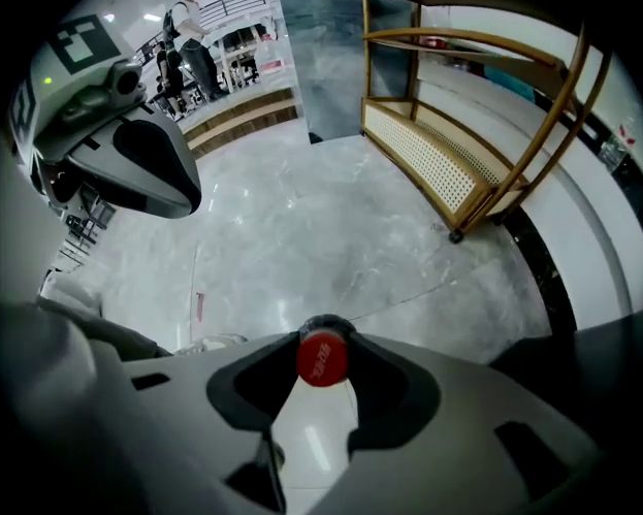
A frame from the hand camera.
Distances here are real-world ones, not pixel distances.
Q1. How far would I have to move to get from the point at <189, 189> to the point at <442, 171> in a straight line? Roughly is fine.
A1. 52 cm

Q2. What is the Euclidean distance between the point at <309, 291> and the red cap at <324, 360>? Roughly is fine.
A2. 30 cm

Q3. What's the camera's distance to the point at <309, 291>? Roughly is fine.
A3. 38 cm

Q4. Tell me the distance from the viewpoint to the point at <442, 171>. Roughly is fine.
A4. 33 cm

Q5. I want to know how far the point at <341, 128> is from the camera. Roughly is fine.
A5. 65 cm

